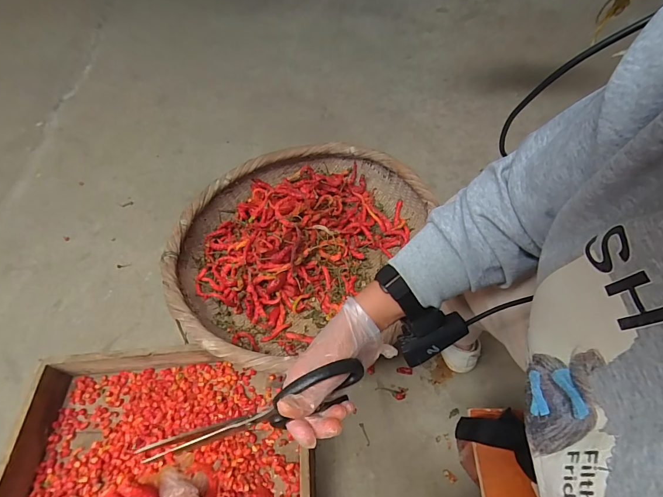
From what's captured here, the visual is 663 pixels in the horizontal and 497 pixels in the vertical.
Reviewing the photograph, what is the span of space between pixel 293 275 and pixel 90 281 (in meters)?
0.571

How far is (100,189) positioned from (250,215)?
0.570 m

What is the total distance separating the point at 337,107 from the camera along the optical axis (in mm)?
1224

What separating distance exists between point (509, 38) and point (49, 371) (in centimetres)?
177.7

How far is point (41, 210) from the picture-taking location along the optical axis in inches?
41.24

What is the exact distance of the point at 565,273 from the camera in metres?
0.237

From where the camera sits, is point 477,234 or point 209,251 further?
point 209,251

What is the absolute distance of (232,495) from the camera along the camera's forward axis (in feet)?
1.936

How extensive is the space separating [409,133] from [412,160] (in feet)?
0.433

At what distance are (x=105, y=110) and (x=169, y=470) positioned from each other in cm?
148.6

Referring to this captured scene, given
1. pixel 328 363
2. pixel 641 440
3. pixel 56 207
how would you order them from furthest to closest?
pixel 56 207 > pixel 328 363 > pixel 641 440

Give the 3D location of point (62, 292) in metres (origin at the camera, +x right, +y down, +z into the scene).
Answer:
(-0.660, 0.108, 0.884)

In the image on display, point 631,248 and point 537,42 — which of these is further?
point 537,42

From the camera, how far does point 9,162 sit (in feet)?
3.849

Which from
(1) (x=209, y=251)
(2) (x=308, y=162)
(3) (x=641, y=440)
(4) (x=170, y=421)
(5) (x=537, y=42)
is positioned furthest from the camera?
(5) (x=537, y=42)

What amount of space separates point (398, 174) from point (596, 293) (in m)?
0.579

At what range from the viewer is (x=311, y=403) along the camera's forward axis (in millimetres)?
294

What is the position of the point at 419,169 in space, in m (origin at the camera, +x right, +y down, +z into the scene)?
(0.264, -0.236, 1.050)

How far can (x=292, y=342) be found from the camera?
0.646 meters

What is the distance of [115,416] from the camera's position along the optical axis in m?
0.676

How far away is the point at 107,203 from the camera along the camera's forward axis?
3.388 ft

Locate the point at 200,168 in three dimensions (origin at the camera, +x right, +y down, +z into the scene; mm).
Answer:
(-421, -258, 1148)

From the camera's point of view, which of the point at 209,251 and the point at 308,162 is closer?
the point at 209,251
